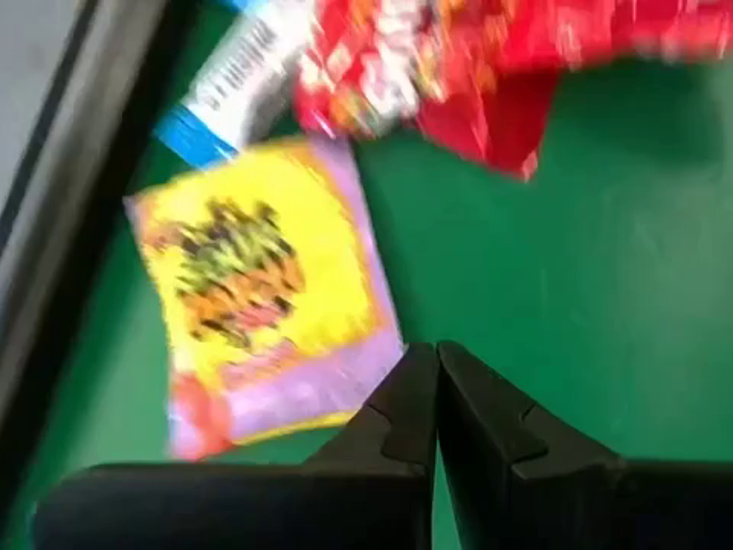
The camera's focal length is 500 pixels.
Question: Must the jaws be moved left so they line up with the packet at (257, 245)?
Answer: Yes

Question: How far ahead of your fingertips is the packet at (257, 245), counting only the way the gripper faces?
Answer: 0.035 metres

